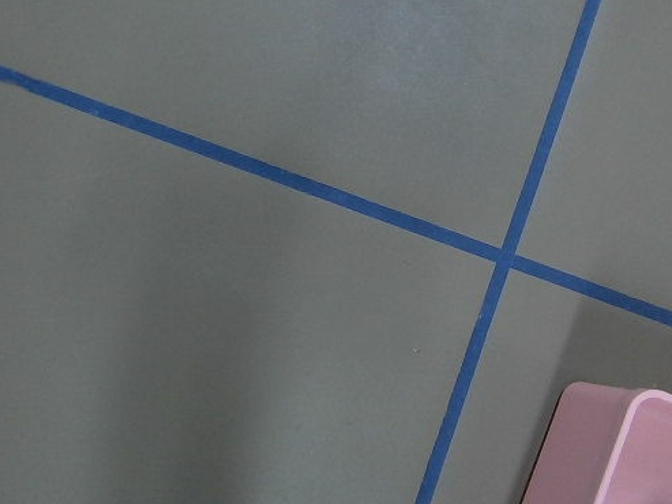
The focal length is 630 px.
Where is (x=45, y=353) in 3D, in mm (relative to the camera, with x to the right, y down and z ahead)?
(-184, 65, 408)

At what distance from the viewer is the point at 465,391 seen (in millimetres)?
419

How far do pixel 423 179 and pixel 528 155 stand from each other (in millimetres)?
75

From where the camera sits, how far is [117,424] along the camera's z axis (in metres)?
0.409

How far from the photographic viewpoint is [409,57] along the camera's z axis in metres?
0.427

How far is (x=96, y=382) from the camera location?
40.9cm

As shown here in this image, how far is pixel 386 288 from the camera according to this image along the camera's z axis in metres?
0.420

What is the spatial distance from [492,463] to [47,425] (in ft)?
0.949

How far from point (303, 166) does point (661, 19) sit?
0.902 ft

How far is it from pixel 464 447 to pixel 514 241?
14.2cm

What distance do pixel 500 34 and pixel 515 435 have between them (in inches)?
10.76

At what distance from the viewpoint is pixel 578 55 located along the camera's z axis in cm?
43.3

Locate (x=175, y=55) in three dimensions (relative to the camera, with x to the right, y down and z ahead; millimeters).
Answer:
(-106, -131, 421)

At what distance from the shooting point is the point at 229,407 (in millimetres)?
412

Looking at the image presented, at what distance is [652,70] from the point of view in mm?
435

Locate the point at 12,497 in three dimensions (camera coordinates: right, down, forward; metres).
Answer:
(-0.203, 0.155, 0.404)

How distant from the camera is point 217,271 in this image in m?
0.415

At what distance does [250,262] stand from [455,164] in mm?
153
